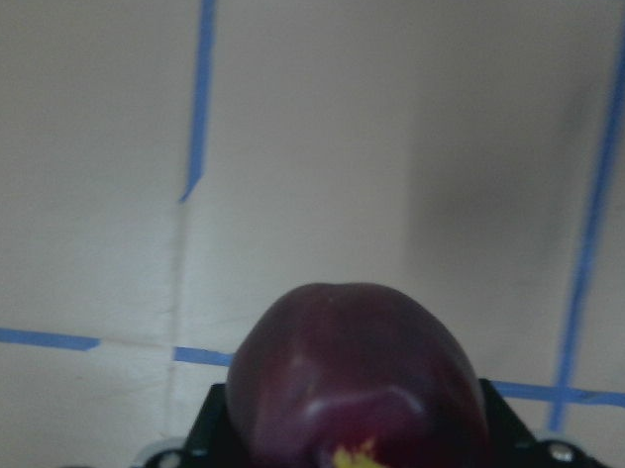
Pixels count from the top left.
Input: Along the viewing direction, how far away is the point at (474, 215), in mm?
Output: Approximately 276 millimeters.
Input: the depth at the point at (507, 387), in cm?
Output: It's 28.8 centimeters away.
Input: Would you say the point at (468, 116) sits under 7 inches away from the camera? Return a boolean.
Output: false
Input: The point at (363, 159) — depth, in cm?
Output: Roughly 27.7 centimeters from the viewpoint.
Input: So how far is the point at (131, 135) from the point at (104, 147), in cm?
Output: roughly 2.0 centimeters
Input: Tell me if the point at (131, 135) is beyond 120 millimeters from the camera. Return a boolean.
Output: true
